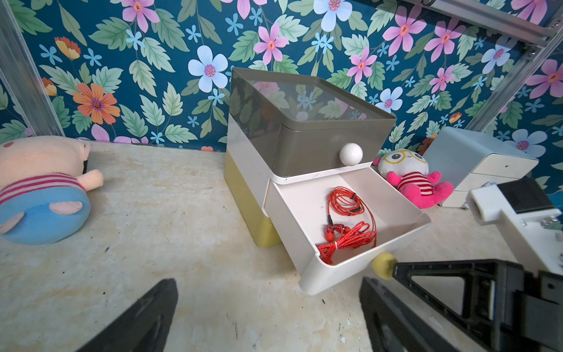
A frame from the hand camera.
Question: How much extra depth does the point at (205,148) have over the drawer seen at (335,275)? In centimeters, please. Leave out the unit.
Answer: 34.6

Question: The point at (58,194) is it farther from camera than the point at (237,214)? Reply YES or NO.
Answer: NO

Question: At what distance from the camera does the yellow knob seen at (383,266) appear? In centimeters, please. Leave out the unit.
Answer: 22.5

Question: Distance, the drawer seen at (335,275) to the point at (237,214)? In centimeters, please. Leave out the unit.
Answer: 22.0

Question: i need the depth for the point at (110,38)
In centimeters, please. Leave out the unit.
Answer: 39.2

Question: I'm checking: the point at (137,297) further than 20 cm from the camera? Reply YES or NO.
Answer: YES

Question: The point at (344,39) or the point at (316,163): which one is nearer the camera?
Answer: point at (316,163)

